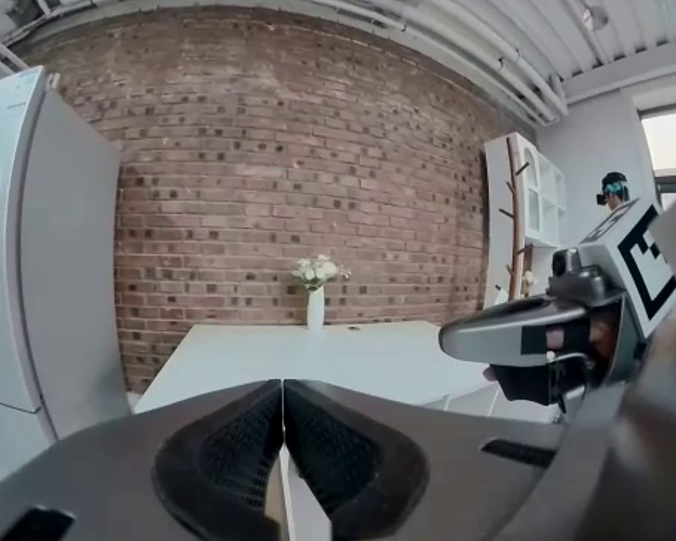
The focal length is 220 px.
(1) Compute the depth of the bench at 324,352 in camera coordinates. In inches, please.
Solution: 31.4 inches or so.
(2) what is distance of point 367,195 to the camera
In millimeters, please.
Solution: It's roughly 1157 millimeters from the lens.
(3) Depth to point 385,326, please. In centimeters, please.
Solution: About 118.2 centimeters.
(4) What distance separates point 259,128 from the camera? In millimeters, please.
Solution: It's 909 millimeters away.
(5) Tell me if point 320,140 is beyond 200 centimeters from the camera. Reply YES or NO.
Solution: NO
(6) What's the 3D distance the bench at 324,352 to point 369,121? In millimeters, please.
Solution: 1206 millimeters
